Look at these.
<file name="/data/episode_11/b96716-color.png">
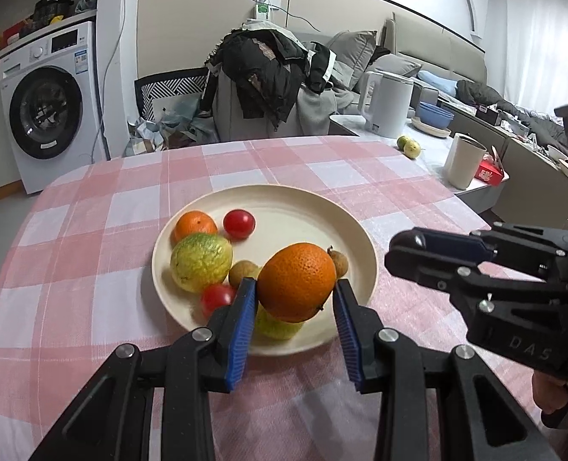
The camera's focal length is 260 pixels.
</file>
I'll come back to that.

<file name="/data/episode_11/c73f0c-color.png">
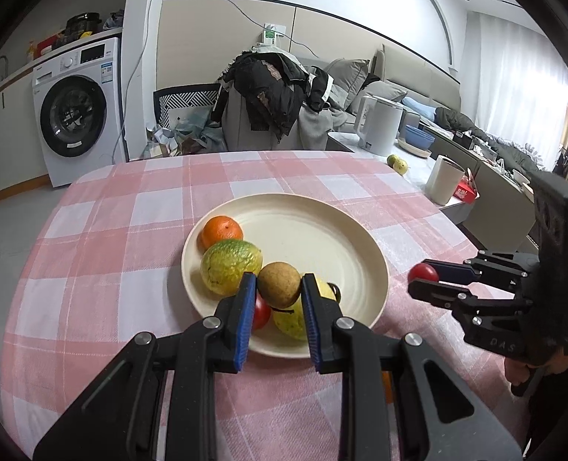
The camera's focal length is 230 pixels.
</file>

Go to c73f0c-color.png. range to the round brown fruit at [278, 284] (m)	0.12
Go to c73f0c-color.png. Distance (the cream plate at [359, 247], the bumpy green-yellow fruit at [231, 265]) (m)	0.18
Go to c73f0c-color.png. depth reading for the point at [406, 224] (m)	0.38
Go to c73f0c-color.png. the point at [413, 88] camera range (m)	2.24
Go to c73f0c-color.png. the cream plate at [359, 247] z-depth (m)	0.30
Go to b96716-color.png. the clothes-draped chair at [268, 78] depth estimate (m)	1.13
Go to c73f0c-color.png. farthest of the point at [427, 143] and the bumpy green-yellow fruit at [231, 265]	point at [427, 143]
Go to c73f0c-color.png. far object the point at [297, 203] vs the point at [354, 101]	point at [354, 101]
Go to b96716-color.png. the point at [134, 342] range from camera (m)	0.20
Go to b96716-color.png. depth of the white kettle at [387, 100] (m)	0.89
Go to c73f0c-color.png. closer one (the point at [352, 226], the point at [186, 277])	point at [186, 277]
